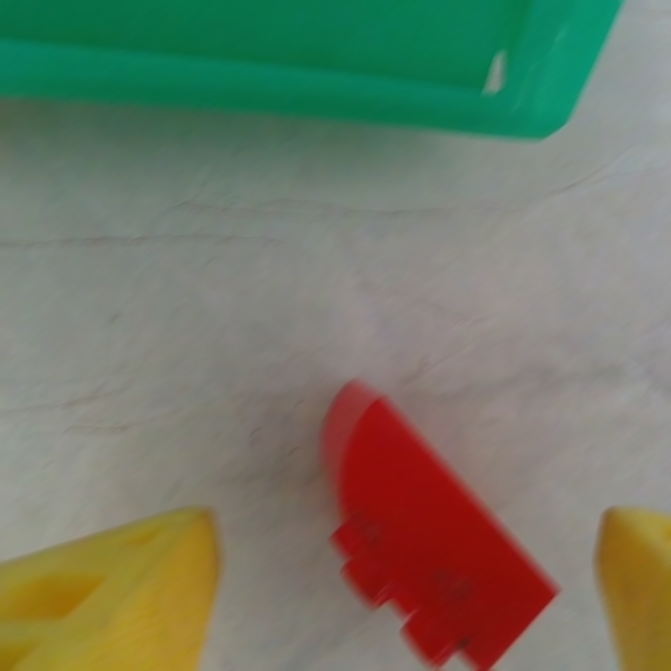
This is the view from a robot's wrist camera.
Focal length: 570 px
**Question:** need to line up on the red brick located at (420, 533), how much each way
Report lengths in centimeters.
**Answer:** 0.2 to the right, then 0.2 up

